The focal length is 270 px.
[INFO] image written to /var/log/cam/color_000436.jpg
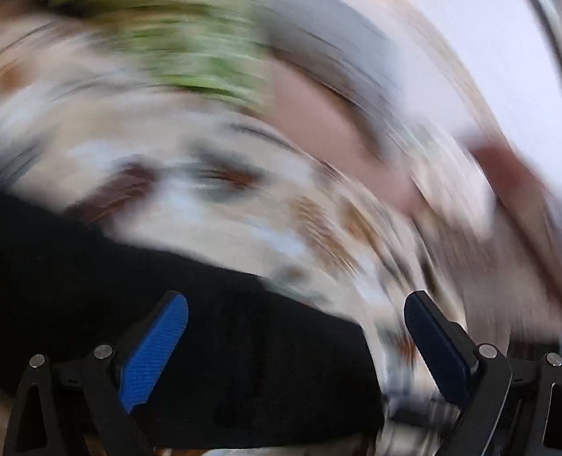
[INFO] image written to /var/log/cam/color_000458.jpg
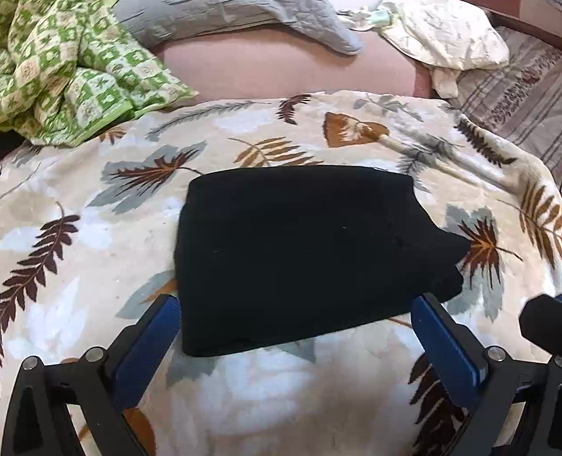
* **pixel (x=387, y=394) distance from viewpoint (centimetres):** 13.8
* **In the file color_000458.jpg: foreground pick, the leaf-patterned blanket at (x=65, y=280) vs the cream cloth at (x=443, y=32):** leaf-patterned blanket
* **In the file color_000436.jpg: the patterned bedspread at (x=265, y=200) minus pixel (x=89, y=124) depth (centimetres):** 17.9
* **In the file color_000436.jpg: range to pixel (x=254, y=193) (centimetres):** 36.4
